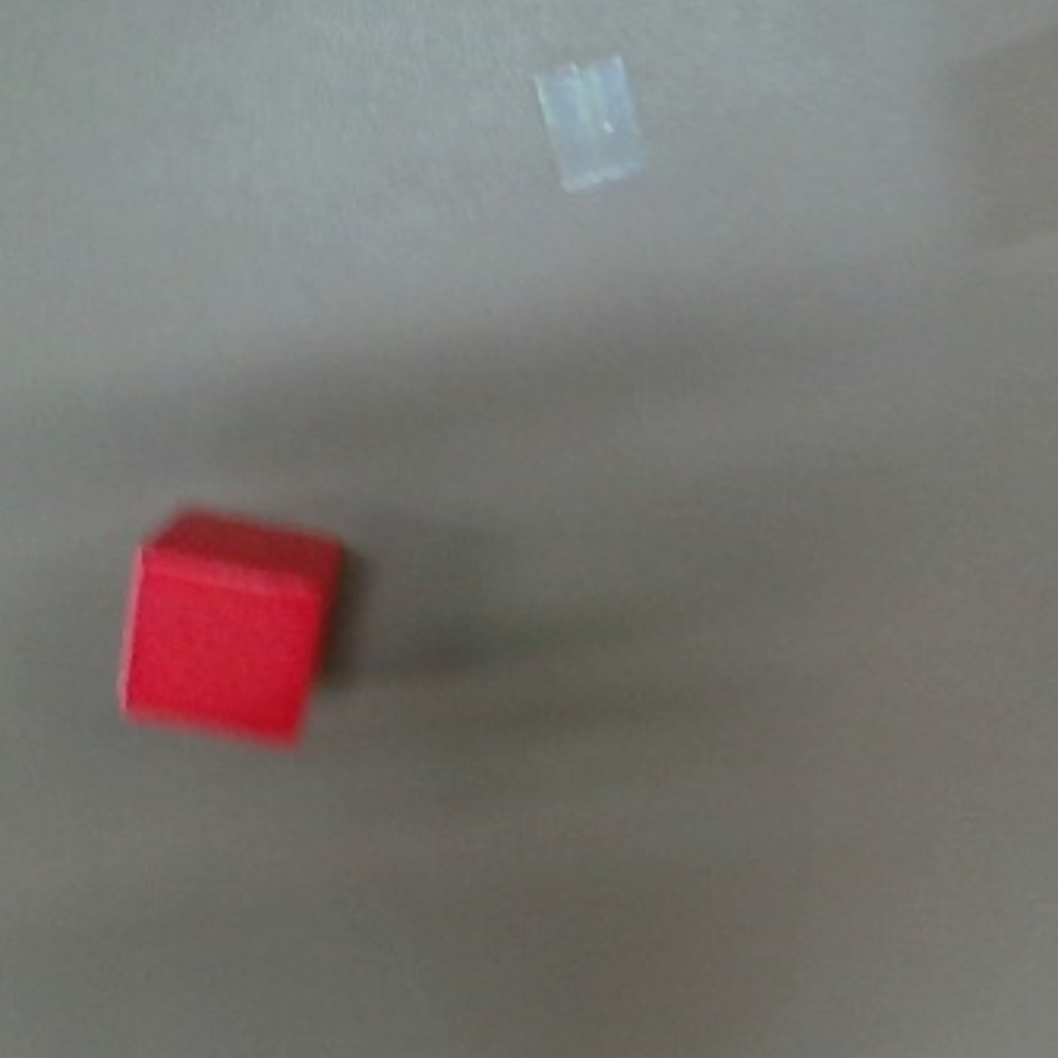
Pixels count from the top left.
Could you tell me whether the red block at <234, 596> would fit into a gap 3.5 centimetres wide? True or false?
False
